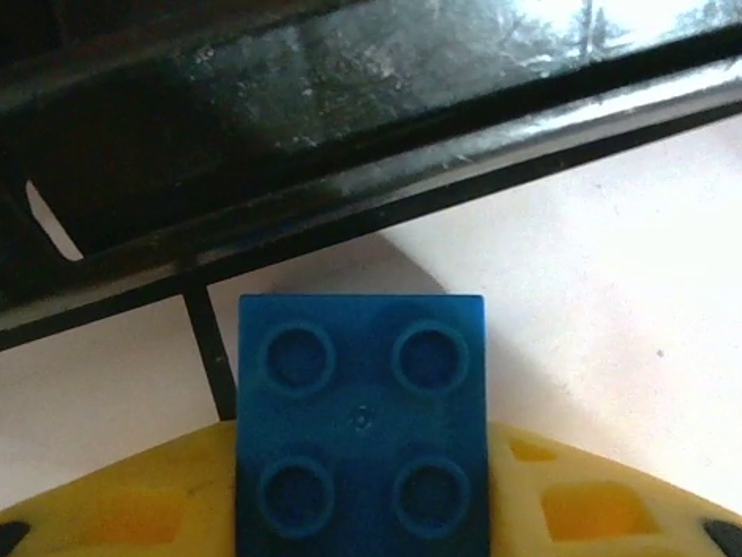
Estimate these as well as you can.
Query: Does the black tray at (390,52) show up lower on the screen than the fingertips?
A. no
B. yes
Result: A.
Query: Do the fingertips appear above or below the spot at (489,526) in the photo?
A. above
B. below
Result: A.
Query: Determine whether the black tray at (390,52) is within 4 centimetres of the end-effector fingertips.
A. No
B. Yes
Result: A.
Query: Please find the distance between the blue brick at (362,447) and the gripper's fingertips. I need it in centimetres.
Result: 2.1 centimetres.
